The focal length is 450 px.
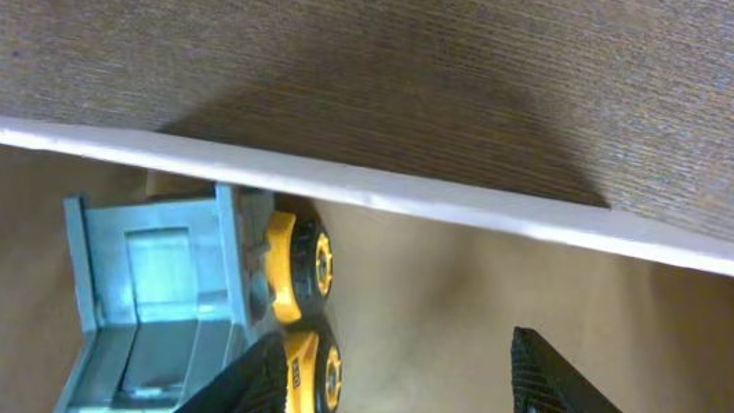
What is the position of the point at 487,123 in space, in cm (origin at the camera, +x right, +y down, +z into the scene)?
(4.6, -3.2, 16.8)

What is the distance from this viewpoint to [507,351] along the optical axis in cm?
17.7

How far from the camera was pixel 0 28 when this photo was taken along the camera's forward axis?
188 mm

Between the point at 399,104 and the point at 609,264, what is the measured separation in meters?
0.101

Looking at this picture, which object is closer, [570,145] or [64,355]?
[570,145]

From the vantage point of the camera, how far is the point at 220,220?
11.1 cm

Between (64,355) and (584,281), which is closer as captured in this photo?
(584,281)

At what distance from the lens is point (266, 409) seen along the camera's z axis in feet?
0.282

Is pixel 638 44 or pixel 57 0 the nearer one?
pixel 638 44

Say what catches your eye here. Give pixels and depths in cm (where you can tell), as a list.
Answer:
- white wall (431, 205)
- truck (170, 305): 11.7 cm

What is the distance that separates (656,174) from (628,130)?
0.020 meters

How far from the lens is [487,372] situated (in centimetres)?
17.8

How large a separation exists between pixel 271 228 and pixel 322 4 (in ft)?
0.298

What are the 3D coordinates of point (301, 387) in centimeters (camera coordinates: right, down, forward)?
(-2.0, 5.5, 13.9)

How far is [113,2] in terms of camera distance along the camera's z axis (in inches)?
7.11

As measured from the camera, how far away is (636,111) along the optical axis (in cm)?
16.1

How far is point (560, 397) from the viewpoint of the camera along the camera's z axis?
0.067m

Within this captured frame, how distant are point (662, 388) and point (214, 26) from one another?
227 mm
